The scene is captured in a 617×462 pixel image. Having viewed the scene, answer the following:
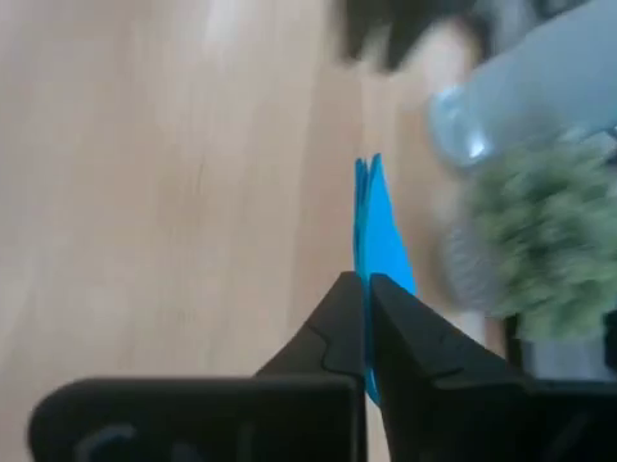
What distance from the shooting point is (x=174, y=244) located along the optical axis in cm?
23.8

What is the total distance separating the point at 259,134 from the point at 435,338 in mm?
247

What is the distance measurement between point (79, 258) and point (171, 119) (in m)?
0.10

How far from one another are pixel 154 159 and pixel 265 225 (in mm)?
79

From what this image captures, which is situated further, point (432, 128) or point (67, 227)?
point (432, 128)

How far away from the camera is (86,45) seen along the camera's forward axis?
0.24m

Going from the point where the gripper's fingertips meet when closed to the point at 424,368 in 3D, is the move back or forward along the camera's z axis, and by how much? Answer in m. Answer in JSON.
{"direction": "back", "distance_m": 0.049}

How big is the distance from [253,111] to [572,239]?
0.771 feet

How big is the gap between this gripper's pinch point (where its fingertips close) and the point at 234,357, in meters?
0.15

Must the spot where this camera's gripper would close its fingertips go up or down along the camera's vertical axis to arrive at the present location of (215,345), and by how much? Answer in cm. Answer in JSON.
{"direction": "down", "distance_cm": 4.6}

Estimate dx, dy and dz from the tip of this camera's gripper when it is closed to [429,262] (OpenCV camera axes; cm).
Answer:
(9.4, 0.9, 25.4)

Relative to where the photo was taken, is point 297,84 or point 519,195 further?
point 297,84

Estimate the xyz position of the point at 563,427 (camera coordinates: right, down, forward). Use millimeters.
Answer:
(21, 17, 34)

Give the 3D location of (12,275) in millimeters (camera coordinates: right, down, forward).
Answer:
(-135, 20, 191)

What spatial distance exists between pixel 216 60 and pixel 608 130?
1.060 feet

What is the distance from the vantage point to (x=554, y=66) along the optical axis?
33.4 centimetres

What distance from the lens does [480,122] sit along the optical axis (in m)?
0.39

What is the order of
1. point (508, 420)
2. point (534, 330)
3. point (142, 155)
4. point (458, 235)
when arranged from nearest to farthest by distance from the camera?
1. point (508, 420)
2. point (142, 155)
3. point (534, 330)
4. point (458, 235)

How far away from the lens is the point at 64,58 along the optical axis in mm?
231

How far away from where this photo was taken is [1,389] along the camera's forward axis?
17.7 cm

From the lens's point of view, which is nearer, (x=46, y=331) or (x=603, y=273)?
(x=46, y=331)

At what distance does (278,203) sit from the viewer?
0.29 meters

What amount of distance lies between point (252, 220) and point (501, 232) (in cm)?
17.6

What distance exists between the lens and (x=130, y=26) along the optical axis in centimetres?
25.9

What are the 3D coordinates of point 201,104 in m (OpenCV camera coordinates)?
(-0.070, -0.083, 0.273)

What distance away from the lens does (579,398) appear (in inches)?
1.31

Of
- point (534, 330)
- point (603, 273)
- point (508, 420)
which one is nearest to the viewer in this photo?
point (508, 420)
